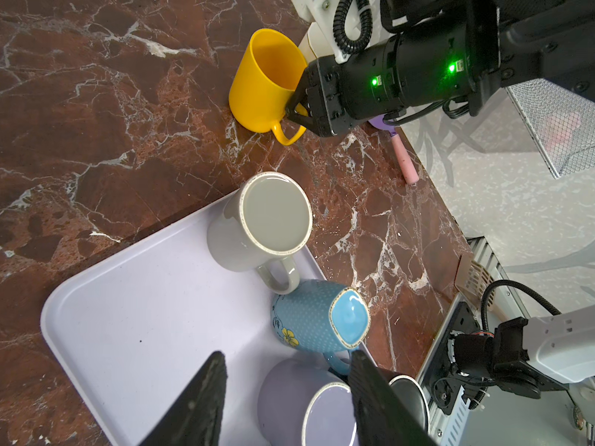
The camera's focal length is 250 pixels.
Question: Need depth of the point at (254, 119) from the camera. In centimetres, please.
Answer: 34.4

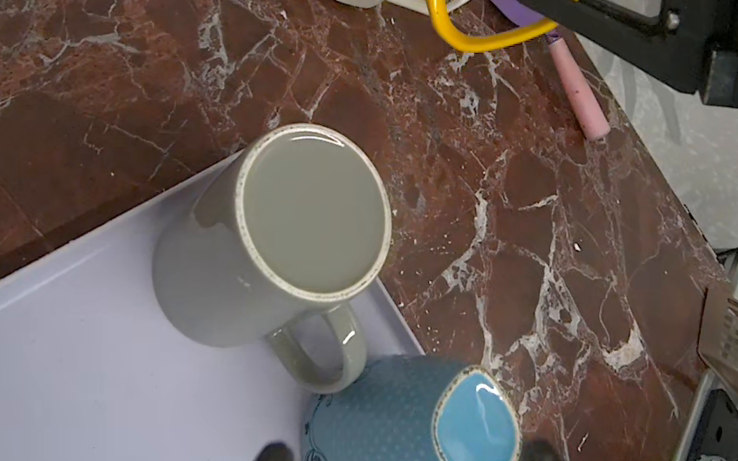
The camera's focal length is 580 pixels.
Question: Need depth of the point at (327, 183) from the camera. In centimetres, please.
Answer: 26.5

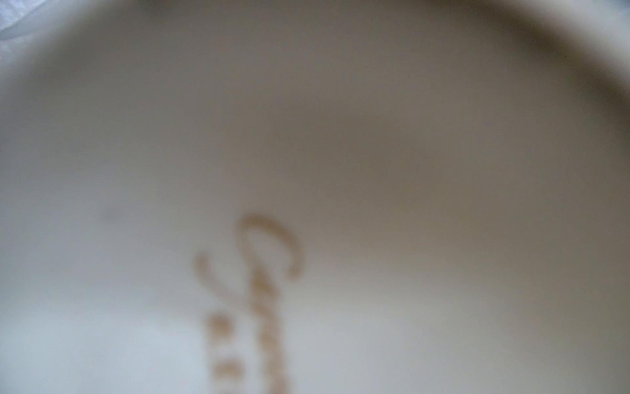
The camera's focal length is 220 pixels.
Question: Need depth of the point at (310, 326) from the camera. In centimetres, please.
Answer: 6.5

